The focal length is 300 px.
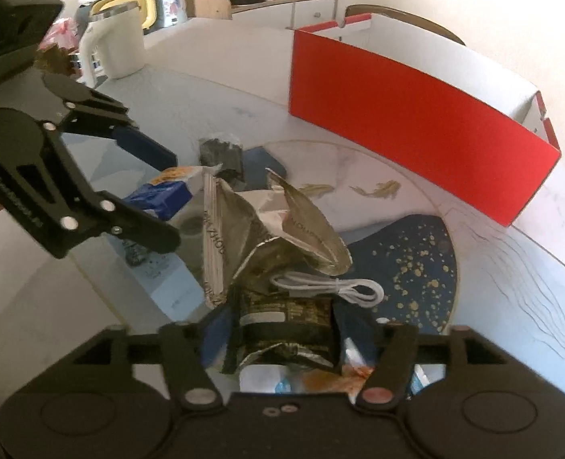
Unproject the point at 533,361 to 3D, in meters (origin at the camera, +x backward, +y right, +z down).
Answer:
(-0.168, 0.213, 0.110)

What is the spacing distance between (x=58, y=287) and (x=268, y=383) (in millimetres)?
198

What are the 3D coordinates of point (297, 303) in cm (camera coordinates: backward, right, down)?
(-14.8, 0.7, 3.7)

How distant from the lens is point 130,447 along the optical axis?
3.7 cm

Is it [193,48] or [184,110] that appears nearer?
[184,110]

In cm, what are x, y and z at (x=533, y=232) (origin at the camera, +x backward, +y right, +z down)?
(-25.2, 28.6, 0.0)

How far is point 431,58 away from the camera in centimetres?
35.5

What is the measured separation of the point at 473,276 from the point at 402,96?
17.3cm

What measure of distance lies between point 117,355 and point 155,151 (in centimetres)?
18.6

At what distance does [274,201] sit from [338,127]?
18.2 centimetres

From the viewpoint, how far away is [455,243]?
23.9 cm

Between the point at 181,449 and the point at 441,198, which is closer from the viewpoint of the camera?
the point at 181,449

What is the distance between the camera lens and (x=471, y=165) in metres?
0.239

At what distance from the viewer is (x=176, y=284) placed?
179mm

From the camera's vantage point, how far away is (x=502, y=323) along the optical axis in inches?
7.53

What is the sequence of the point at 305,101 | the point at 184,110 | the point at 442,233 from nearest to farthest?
the point at 442,233 → the point at 305,101 → the point at 184,110

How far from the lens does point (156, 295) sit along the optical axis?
0.563 ft

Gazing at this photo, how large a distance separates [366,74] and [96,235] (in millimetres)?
254

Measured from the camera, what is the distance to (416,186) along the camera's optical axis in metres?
0.280

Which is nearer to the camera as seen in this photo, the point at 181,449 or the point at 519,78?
the point at 181,449

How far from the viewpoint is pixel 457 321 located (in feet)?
0.640

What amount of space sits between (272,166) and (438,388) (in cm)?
25.6

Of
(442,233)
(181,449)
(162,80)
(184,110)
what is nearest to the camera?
(181,449)
